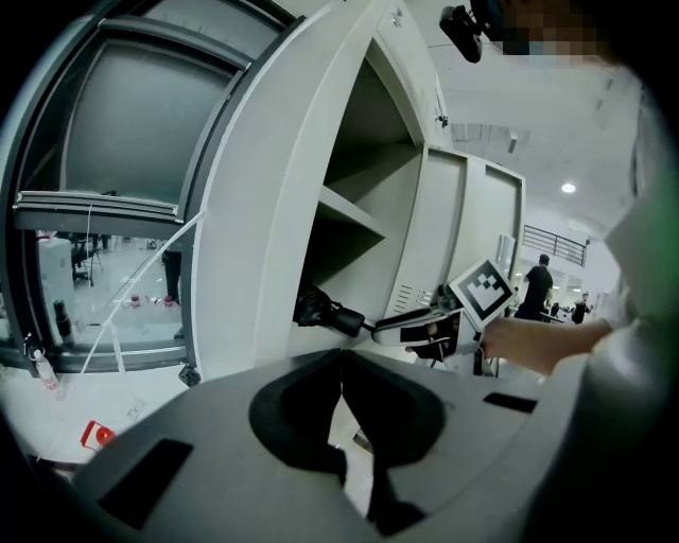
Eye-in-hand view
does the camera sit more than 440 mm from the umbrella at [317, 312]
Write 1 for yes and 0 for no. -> 0
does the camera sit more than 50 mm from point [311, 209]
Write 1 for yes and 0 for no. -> 1
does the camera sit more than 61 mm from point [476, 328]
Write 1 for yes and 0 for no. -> 1
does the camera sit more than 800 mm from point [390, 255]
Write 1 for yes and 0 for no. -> 0
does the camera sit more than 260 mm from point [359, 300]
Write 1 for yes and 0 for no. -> 1
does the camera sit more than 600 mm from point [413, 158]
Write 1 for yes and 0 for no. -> 0
